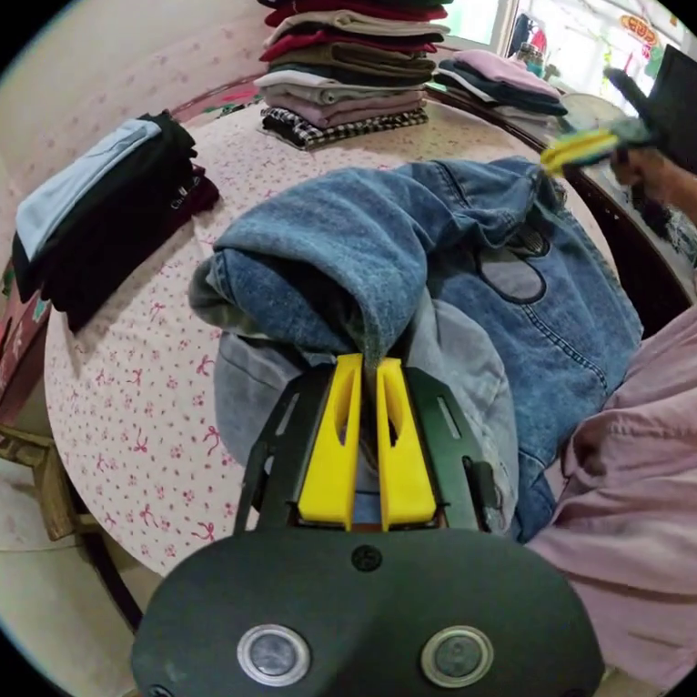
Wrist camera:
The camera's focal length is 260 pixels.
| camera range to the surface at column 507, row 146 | 48.5 cm |
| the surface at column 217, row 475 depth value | 23.9 cm |
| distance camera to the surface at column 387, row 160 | 43.3 cm |
